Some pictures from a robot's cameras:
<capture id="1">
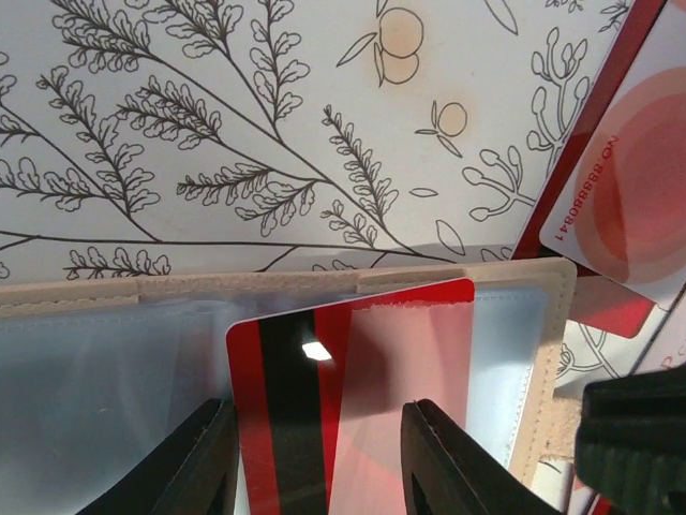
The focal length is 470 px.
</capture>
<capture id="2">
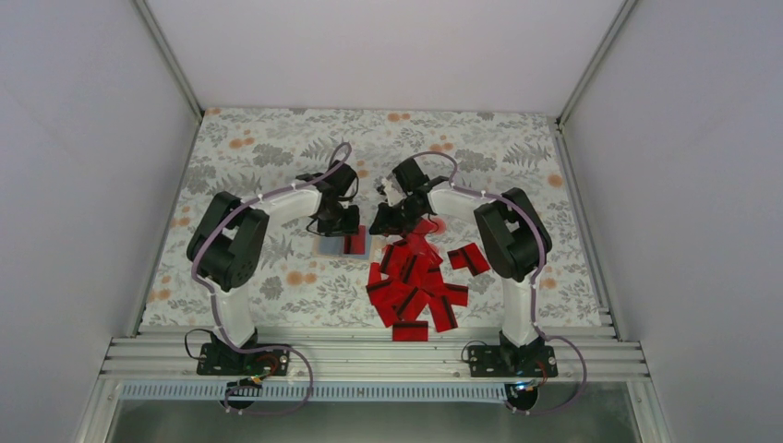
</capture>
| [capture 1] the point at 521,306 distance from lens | 115 mm |
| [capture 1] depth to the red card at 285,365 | 94 mm |
